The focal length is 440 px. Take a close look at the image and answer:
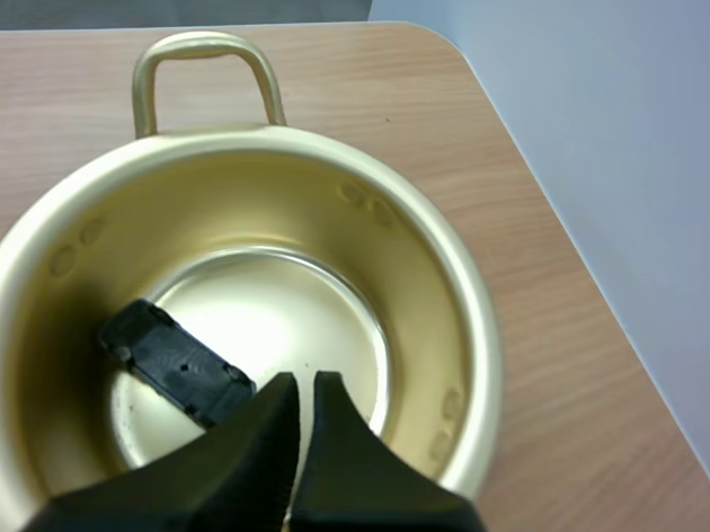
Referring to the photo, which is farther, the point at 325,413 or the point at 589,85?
the point at 589,85

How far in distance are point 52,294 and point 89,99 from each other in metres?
0.152

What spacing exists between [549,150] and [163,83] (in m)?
0.239

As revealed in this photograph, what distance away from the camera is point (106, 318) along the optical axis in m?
0.172

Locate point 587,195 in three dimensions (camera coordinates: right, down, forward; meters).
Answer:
(0.138, -0.042, 0.257)

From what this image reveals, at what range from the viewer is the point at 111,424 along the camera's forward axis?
0.163 metres

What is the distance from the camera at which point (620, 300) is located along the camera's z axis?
0.252 meters

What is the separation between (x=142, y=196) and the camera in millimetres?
158

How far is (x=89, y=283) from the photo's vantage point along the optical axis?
6.23 inches

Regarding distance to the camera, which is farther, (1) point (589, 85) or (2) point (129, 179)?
(1) point (589, 85)

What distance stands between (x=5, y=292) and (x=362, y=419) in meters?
0.109

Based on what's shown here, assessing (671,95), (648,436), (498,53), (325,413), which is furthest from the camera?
(498,53)

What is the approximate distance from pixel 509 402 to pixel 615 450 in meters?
0.062

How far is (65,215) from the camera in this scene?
0.450 feet

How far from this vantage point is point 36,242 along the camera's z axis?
0.131 metres

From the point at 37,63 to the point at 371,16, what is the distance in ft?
0.969

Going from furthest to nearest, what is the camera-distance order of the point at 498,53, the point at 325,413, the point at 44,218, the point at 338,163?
the point at 498,53 > the point at 338,163 > the point at 44,218 > the point at 325,413

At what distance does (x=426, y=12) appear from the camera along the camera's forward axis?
1.161 ft

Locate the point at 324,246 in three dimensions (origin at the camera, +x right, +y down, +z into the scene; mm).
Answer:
(-14, -9, 206)

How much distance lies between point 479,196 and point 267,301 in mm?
150

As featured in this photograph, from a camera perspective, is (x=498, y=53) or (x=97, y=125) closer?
(x=97, y=125)

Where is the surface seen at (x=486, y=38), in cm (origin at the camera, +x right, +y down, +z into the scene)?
(9.1, -15.8, 30.3)

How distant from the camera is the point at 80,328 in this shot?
0.157 metres
